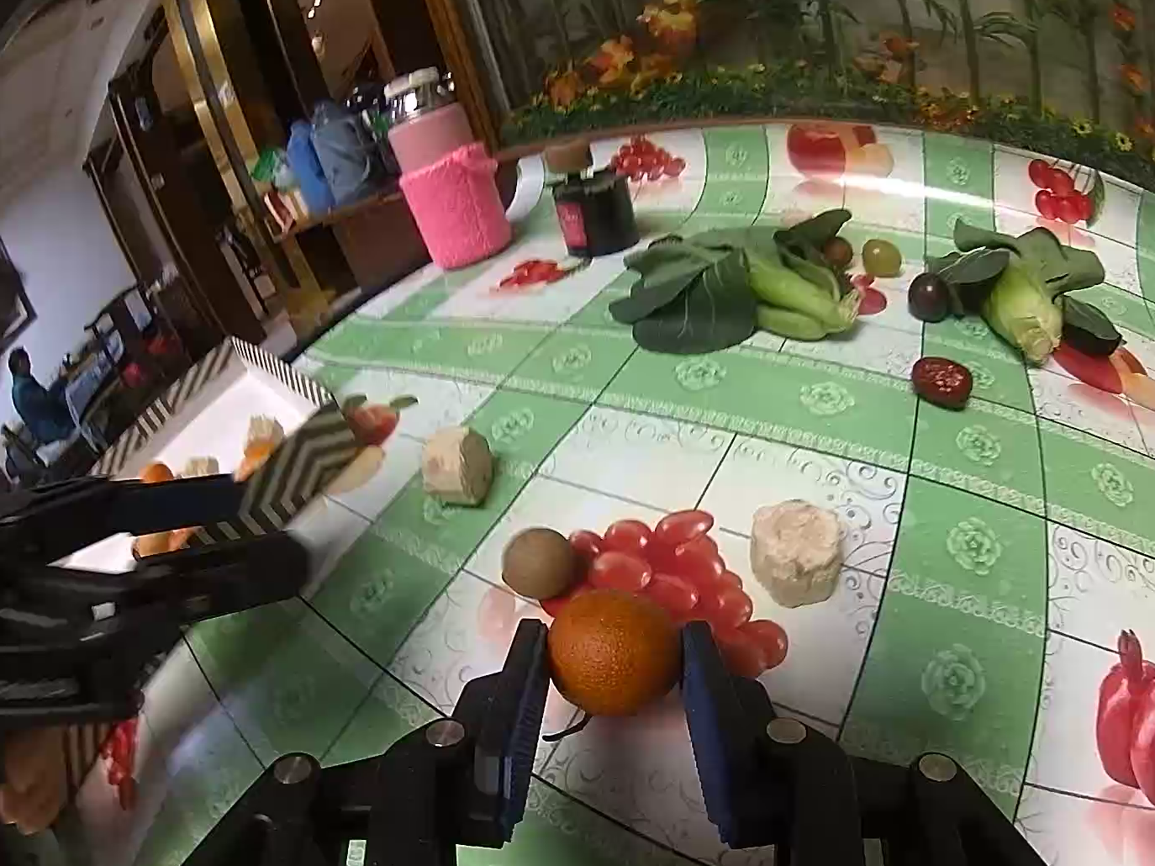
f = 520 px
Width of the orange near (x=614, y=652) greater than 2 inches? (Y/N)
N

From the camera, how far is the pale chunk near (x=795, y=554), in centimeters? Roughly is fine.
13 centimeters

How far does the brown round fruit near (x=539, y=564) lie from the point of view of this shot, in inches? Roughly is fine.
6 inches

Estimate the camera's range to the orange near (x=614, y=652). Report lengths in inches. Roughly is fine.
4 inches

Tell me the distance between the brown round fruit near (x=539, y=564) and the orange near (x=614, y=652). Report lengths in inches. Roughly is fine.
2 inches

